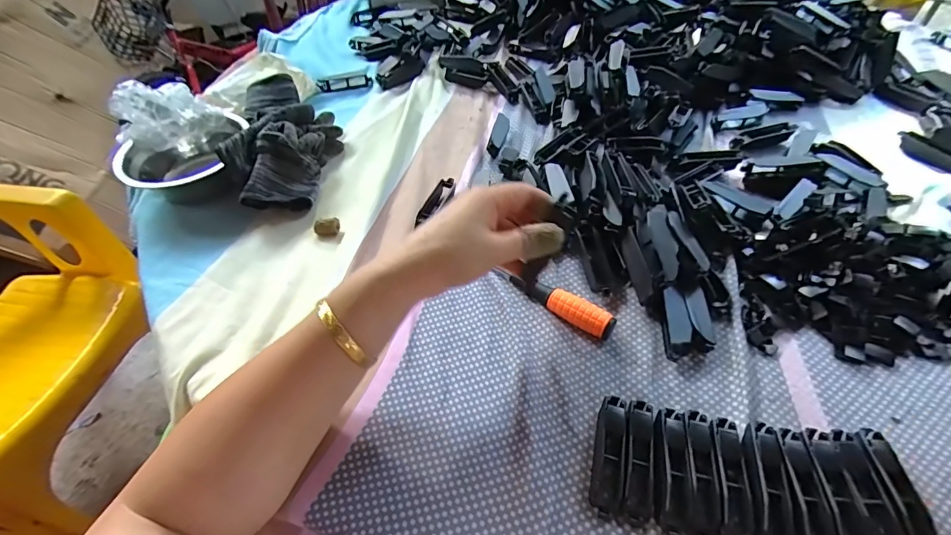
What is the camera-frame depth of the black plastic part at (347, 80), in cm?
62.1
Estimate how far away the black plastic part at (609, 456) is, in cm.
28.5
